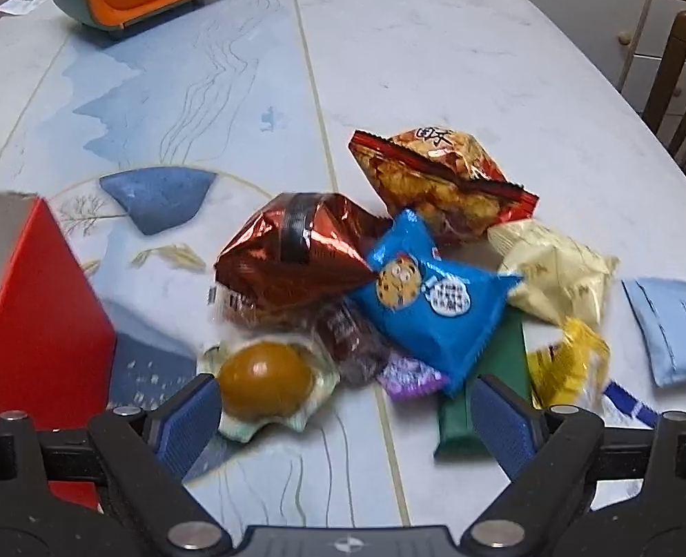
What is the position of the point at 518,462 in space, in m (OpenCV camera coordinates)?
(0.039, 0.041, 0.105)

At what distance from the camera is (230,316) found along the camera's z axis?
0.933 feet

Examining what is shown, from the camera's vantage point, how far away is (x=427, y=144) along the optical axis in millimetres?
277

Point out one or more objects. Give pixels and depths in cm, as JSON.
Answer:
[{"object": "vacuum-packed braised egg", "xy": [268, 379], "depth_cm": 23.0}, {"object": "red box", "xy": [43, 310], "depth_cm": 18.6}]

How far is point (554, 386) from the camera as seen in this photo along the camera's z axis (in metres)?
0.231

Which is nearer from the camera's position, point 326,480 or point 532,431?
point 532,431

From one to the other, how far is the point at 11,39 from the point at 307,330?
1.987 ft

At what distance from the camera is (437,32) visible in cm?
51.1

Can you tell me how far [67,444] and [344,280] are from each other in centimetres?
17.2

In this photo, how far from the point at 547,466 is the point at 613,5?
90.2 cm

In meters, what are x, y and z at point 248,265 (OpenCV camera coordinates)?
(-0.046, -0.006, 0.247)

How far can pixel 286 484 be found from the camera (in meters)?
0.228

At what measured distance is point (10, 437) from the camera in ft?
0.266

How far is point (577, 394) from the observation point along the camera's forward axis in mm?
223

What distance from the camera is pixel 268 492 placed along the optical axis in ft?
0.737

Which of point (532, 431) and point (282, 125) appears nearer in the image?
point (532, 431)

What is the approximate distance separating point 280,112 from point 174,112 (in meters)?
0.092
